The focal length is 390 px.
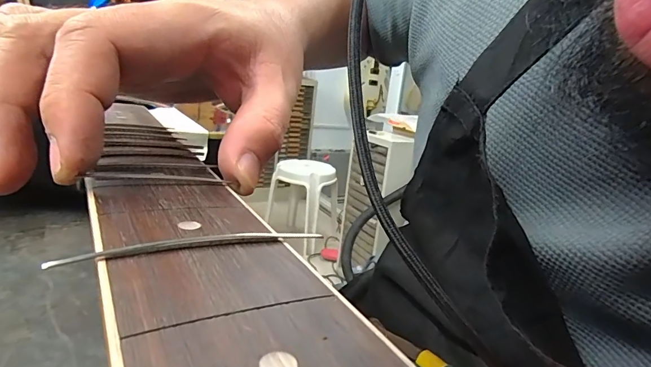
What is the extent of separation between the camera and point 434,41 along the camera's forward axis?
0.881ft

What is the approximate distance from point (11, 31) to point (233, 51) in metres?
0.080

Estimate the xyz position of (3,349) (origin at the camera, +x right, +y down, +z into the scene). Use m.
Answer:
(-0.167, 0.086, 0.201)

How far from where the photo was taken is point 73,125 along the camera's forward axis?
12.2 centimetres

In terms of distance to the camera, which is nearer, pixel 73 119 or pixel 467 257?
pixel 73 119

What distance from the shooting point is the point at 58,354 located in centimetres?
20.2

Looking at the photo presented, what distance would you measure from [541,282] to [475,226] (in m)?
0.045

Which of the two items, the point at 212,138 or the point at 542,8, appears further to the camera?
the point at 212,138

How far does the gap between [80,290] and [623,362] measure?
1.031 ft

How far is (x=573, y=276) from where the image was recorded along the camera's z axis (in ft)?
0.607

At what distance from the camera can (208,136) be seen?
318 mm

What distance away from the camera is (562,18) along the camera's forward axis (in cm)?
16.1

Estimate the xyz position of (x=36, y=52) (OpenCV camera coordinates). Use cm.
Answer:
(-10.3, -4.7, 13.9)

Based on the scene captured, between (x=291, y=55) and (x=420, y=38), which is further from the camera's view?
(x=420, y=38)

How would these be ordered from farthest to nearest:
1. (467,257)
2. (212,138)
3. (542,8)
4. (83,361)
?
1. (212,138)
2. (467,257)
3. (83,361)
4. (542,8)

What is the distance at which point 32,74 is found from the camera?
13.7 centimetres

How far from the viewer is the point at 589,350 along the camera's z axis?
0.201 m

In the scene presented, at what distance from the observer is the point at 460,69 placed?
24.3 centimetres

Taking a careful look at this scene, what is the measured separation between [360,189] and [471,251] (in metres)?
1.475

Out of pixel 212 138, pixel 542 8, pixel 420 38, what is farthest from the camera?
pixel 212 138

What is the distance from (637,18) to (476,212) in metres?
0.151

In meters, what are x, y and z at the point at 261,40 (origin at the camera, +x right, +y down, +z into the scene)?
(-0.031, -0.070, 0.190)
